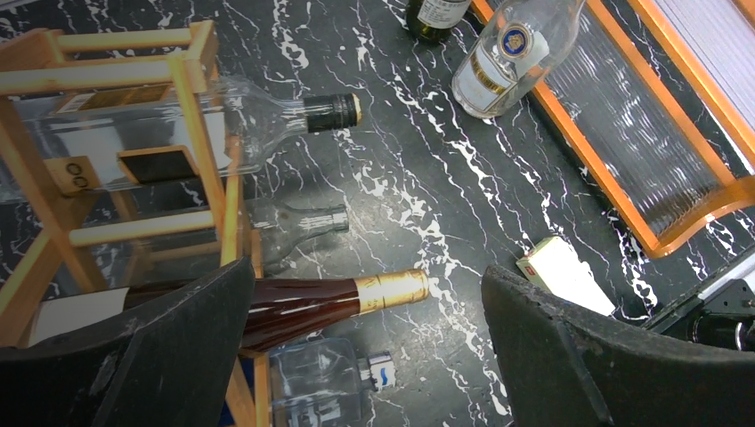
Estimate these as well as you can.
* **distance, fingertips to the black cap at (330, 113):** 19.7 cm
